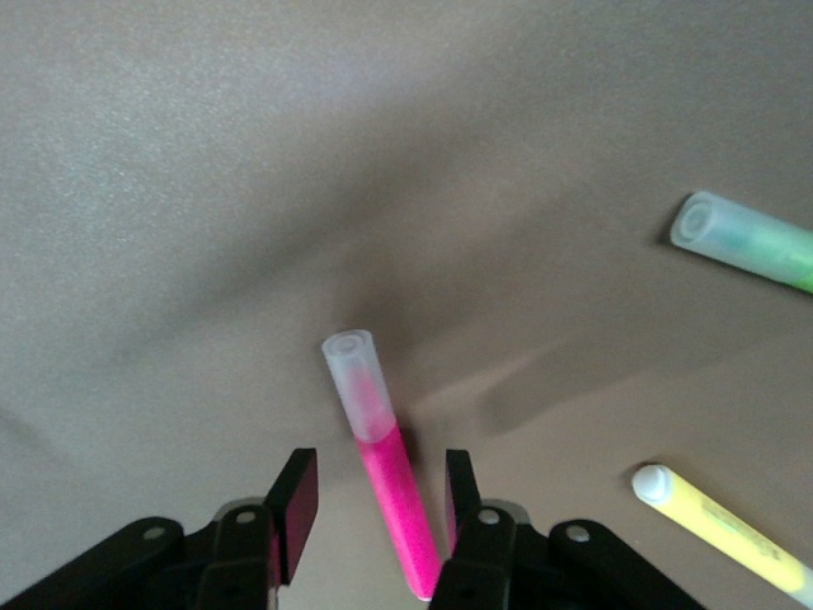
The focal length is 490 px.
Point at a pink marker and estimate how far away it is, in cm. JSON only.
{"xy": [348, 350], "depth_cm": 15.5}
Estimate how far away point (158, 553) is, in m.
0.103
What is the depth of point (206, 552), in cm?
11.0
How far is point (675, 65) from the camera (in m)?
0.119
